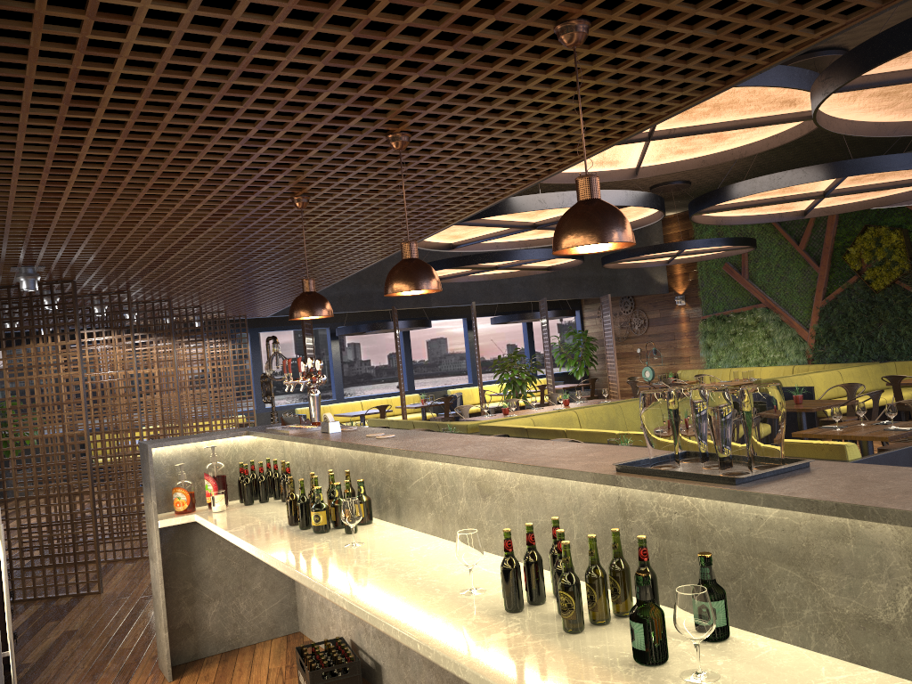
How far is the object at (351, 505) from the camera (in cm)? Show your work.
Opposite edges: (347, 476), (354, 535)
Actual size ≈ 28.6 cm
Size in pixels = sqrt((354 - 347)^2 + (535 - 476)^2) = 59 px
Focal length ≈ 790 px
Distance from the camera = focal length * actual size / size in pixels = 790 * 28.6 / 59 = 382.9 cm
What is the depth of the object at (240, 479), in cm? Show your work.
Opposite edges: (239, 462), (241, 503)
Actual size ≈ 26.0 cm
Size in pixels = sqrt((241 - 239)^2 + (503 - 462)^2) = 41 px
Distance from the camera = focal length * actual size / size in pixels = 790 * 26.0 / 41 = 501.0 cm
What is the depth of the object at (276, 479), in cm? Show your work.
Opposite edges: (275, 458), (277, 499)
Actual size ≈ 26.0 cm
Size in pixels = sqrt((277 - 275)^2 + (499 - 458)^2) = 41 px
Distance from the camera = focal length * actual size / size in pixels = 790 * 26.0 / 41 = 501.0 cm
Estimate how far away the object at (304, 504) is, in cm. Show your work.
Opposite edges: (301, 478), (304, 529)
Actual size ≈ 26.2 cm
Size in pixels = sqrt((304 - 301)^2 + (529 - 478)^2) = 51 px
Distance from the camera = focal length * actual size / size in pixels = 790 * 26.2 / 51 = 405.8 cm
